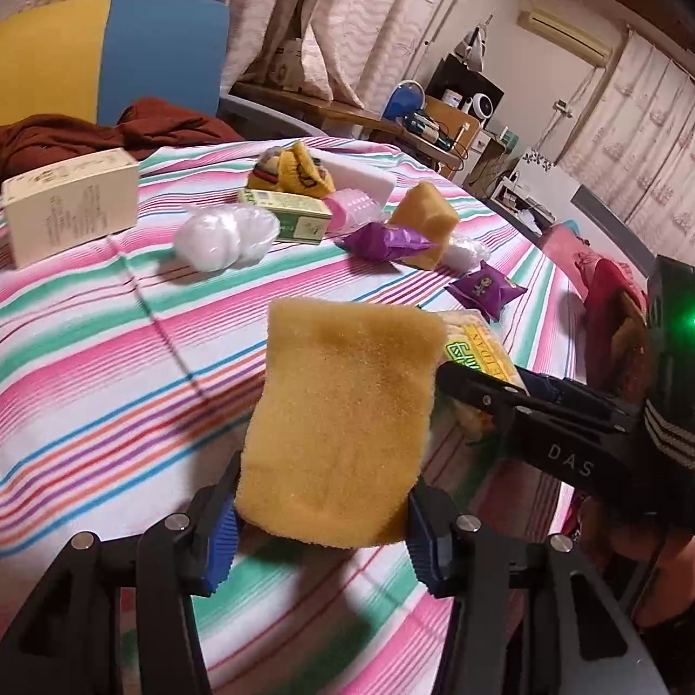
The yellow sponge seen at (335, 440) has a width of 2.1 inches.
